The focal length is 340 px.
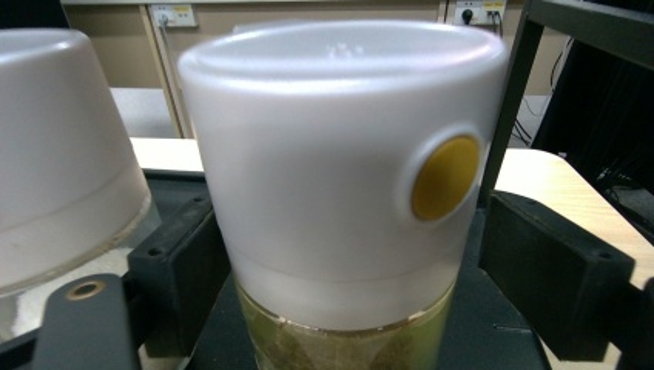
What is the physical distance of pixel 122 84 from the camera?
1.552 m

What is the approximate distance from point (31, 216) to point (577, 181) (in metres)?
0.344

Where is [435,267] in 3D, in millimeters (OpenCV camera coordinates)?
(17, 13, 52)

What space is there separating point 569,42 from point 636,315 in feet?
5.039

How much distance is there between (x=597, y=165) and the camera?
1.065 m

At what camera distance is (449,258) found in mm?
53

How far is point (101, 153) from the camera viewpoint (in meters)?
0.085

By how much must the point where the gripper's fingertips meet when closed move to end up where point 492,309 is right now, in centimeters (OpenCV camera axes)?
(7.3, 5.2, 5.0)

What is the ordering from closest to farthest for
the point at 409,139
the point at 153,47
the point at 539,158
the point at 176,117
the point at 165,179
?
the point at 409,139, the point at 165,179, the point at 539,158, the point at 153,47, the point at 176,117

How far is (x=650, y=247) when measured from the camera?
0.695 feet

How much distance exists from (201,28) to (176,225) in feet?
5.027

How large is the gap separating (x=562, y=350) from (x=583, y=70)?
121.6 centimetres

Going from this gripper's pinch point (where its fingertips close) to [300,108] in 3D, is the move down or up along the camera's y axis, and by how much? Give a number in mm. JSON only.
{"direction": "up", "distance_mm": 16}

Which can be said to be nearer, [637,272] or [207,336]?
[207,336]

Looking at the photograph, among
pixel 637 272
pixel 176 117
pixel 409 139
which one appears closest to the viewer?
pixel 409 139

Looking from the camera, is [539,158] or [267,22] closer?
[539,158]

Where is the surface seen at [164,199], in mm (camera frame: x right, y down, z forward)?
(-119, 10, 246)

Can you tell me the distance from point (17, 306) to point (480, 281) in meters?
0.185

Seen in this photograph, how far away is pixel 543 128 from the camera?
1.114 meters

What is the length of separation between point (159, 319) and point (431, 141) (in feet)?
0.203

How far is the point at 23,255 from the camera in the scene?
2.98 inches

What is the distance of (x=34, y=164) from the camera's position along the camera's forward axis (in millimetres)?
71

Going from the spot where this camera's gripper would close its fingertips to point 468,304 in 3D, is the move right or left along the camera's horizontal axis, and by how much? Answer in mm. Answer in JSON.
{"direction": "right", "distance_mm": 62}

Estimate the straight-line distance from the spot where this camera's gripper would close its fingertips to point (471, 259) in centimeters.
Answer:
11.2

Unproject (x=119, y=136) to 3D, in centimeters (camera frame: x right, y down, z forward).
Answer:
(-5.8, -1.4, 9.4)

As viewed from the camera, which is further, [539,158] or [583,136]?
[583,136]

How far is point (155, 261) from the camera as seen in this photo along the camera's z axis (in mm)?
62
